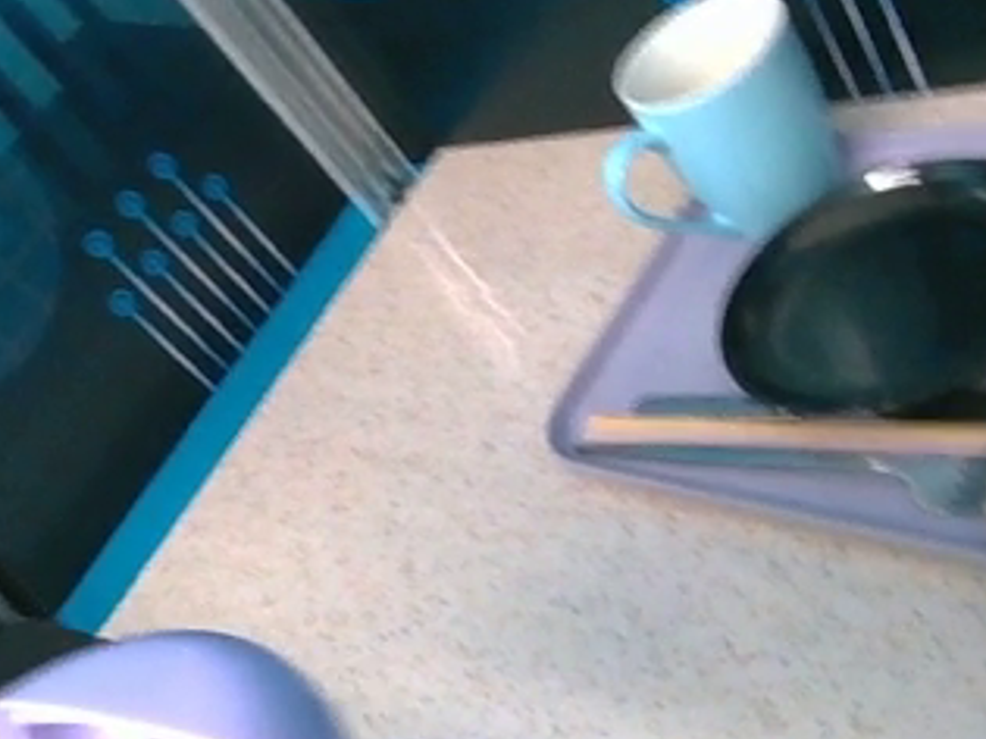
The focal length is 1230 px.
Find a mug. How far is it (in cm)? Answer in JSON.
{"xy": [718, 89], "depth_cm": 54.5}
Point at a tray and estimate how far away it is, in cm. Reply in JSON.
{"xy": [655, 352], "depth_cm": 60.8}
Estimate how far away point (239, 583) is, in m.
0.70
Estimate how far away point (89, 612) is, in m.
0.79
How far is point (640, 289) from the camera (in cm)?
64.3
